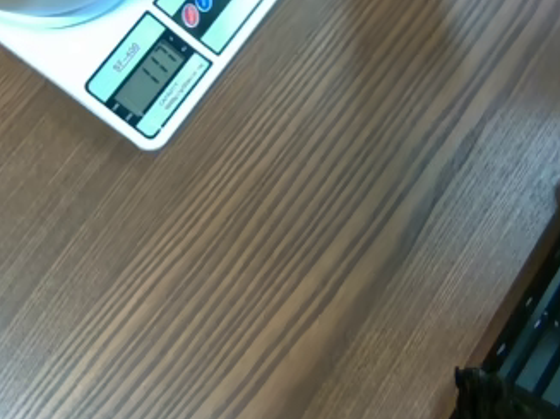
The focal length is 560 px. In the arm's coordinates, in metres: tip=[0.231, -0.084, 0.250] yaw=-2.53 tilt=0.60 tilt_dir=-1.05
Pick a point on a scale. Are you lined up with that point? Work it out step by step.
Scale: pixel (137, 52)
Spot straight below the gripper: (181, 311)
Gap right in the image ≈ -0.032 m
Gap up in the image ≈ 0.164 m
Image right, in the arm's axes = (cos(yaw), sin(yaw)) = (cos(-2.53), sin(-2.53)) = (-0.819, -0.574)
Image up, in the arm's axes = (-sin(yaw), cos(yaw)) = (0.574, -0.819)
Move = gap right × image right + gap up × image up = -0.032 × (-0.819, -0.574) + 0.164 × (0.574, -0.819) = (0.120, -0.116) m
New position = tip + move = (0.231, -0.084) + (0.120, -0.116) = (0.351, -0.200) m
Length of the move = √(0.120² + (-0.116)²) = 0.167 m
Lined up (within 0.02 m)? 0.167 ≥ 0.02, so no
